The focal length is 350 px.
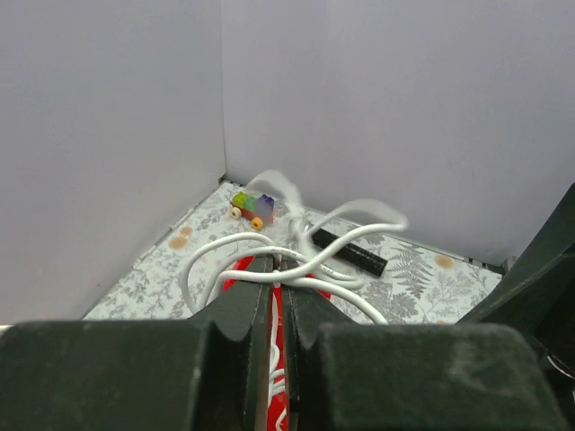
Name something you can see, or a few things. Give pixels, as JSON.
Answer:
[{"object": "white cable", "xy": [270, 254]}]

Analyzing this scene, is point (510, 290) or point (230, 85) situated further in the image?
point (230, 85)

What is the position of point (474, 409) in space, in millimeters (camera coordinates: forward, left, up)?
(29, -16, -16)

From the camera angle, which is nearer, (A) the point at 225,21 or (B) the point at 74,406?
(B) the point at 74,406

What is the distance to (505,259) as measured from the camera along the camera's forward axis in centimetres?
81.0

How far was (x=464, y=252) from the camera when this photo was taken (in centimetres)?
84.3

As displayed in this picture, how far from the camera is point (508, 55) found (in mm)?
586

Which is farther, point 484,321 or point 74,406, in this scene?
point 484,321

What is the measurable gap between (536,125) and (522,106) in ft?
0.149

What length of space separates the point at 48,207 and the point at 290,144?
530 millimetres

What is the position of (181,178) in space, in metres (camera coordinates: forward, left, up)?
(0.803, 0.227, 0.093)

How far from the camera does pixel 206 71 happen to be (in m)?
0.765

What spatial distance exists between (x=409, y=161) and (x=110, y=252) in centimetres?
63.9

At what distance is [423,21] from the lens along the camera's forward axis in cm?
60.6

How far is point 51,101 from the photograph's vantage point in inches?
18.57

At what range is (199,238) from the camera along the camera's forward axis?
0.792 meters

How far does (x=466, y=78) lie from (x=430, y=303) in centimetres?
42.9

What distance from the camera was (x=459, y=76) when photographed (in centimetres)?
63.4
